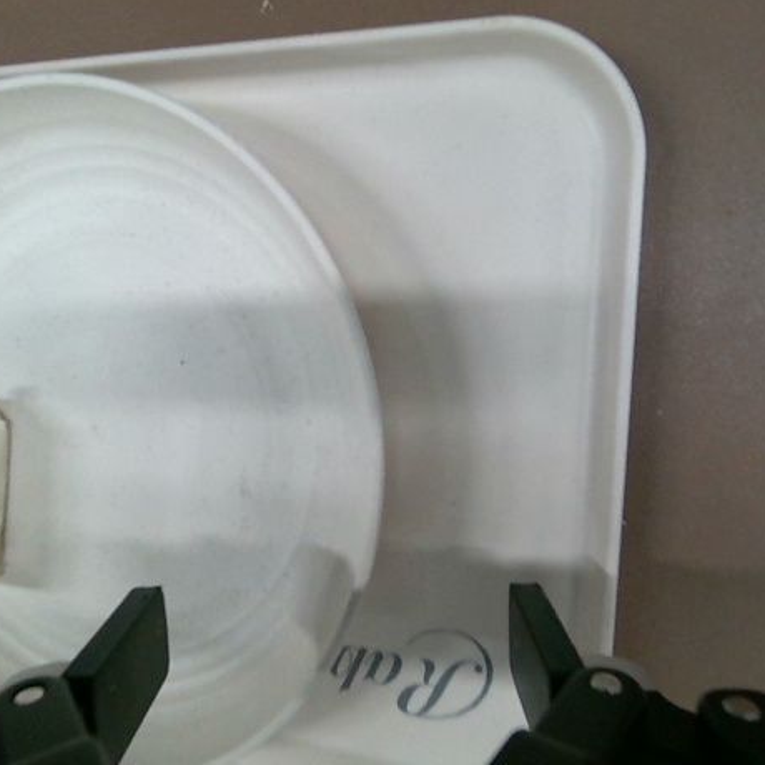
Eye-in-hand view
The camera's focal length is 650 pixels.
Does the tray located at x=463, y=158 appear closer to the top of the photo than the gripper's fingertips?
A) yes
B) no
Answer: A) yes
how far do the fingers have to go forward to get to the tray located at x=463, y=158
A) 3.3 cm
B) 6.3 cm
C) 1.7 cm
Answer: C) 1.7 cm
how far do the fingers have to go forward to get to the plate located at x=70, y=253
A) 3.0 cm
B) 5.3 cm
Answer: B) 5.3 cm
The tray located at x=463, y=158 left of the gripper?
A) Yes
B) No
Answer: B) No
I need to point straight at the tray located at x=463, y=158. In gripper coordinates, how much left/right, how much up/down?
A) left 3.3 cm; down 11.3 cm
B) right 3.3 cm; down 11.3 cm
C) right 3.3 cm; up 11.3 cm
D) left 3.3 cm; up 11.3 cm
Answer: C) right 3.3 cm; up 11.3 cm
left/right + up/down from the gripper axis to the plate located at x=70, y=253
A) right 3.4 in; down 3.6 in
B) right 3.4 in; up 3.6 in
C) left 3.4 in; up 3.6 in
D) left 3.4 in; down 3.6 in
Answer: C) left 3.4 in; up 3.6 in
